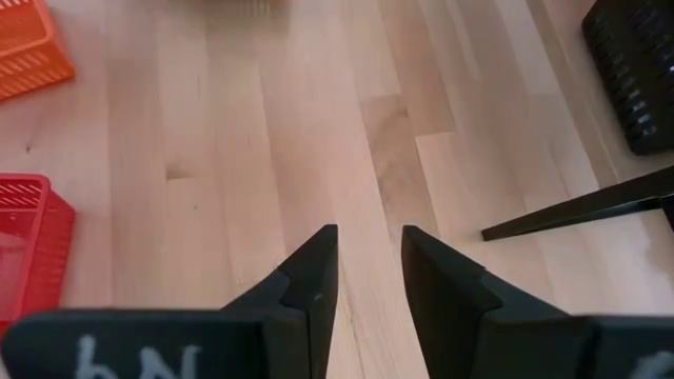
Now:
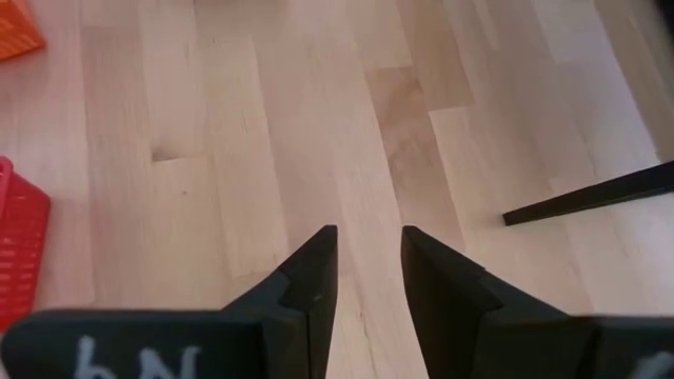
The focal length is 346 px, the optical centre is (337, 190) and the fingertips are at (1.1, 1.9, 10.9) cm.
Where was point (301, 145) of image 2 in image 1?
[300, 165]
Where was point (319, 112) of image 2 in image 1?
[317, 135]
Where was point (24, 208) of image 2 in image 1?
[55, 220]
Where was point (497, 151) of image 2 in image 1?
[476, 173]
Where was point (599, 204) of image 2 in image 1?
[569, 222]
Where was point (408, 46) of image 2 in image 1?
[397, 77]
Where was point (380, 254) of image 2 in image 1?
[369, 264]
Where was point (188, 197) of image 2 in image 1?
[198, 211]
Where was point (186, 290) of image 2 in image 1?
[194, 293]
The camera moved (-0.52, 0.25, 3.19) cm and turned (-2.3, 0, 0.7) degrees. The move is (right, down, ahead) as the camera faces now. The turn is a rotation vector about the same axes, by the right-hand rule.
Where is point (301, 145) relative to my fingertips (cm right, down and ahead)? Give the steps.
Match in image 1: (300, 165)
Lens distortion: small
Without the rotation = (300, 165) rotated by (2.3, 0, -0.7) degrees = (299, 151)
Disparity in y = 151 - 145 = 6 px, too small to triangulate
Depth ~ 28.3 cm
Right of the camera = (x - centre x) * depth / focal length = (301 - 337) * 28.3 / 346 = -2.9 cm
Down from the camera = (y - centre y) * depth / focal length = (145 - 190) * 28.3 / 346 = -3.7 cm
Offset = (right, down, depth) - fingertips = (-2.9, -3.7, 28.3) - (1.1, 1.9, 10.9) = (-4.0, -5.6, 17.4) cm
Would the fingertips close on that exact spot? no
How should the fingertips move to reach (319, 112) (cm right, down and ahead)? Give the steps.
Match in image 1: (317, 135)
Lens distortion: small
Without the rotation = (317, 135) rotated by (2.3, 0, -0.7) degrees = (316, 121)
Disparity in y = 121 - 112 = 9 px, too small to triangulate
Depth ~ 29.1 cm
Right of the camera = (x - centre x) * depth / focal length = (319 - 337) * 29.1 / 346 = -1.5 cm
Down from the camera = (y - centre y) * depth / focal length = (112 - 190) * 29.1 / 346 = -6.6 cm
Offset = (right, down, depth) - fingertips = (-1.5, -6.6, 29.1) - (1.1, 1.9, 10.9) = (-2.6, -8.5, 18.2) cm
Would the fingertips close on that exact spot? no
